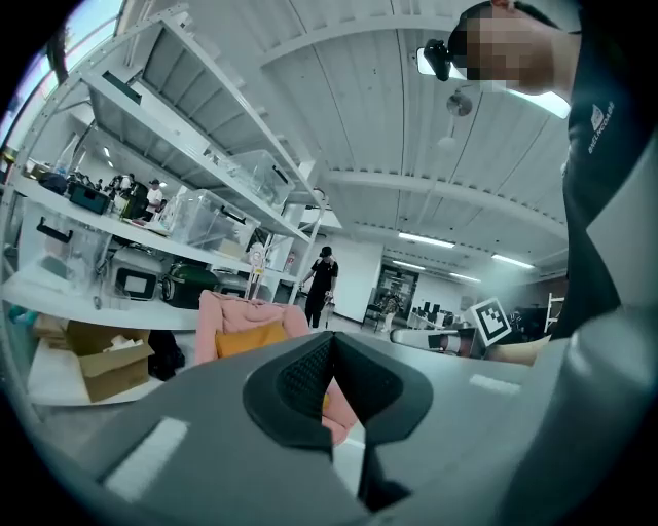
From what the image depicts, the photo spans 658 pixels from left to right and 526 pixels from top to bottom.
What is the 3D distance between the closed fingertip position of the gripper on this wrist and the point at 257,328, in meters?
0.764

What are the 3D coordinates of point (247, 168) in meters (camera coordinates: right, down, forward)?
(-0.568, -0.603, 0.883)

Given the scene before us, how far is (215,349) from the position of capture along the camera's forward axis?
479 mm

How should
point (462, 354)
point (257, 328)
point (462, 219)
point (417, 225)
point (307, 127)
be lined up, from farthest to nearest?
point (417, 225) → point (462, 219) → point (307, 127) → point (257, 328) → point (462, 354)

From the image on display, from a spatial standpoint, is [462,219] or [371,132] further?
[462,219]

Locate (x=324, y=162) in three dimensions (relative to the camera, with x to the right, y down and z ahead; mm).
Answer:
(-120, -1563, 2296)

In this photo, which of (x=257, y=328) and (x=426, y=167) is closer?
(x=257, y=328)

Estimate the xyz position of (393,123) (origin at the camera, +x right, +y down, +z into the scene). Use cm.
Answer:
(69.4, -152.1, 135.0)

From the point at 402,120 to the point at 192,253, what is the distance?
218.4 cm

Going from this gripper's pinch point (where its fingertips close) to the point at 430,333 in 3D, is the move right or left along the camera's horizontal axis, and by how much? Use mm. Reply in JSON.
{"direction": "right", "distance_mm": 142}

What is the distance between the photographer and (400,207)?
2.916 meters

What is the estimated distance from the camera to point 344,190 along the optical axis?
9.863ft

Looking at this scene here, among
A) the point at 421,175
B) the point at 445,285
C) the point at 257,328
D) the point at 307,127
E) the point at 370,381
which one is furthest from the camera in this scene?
the point at 445,285

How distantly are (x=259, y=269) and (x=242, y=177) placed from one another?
2.130ft

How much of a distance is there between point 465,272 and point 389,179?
4197 millimetres

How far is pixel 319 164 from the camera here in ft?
7.114

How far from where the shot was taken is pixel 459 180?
1.699 m

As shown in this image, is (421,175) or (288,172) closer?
(288,172)

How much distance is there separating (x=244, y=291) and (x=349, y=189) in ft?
8.609

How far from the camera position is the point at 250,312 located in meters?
0.751

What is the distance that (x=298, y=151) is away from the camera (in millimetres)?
1902

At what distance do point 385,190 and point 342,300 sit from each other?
3465 mm

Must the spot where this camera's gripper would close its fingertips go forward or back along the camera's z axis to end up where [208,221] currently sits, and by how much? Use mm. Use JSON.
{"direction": "forward", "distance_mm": 562}

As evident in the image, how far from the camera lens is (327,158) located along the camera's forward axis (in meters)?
2.277

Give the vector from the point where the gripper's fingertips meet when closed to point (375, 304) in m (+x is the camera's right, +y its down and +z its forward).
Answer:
(1.394, 1.428, 4.600)

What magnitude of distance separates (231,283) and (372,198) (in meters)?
2.867

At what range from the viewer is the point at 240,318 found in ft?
2.272
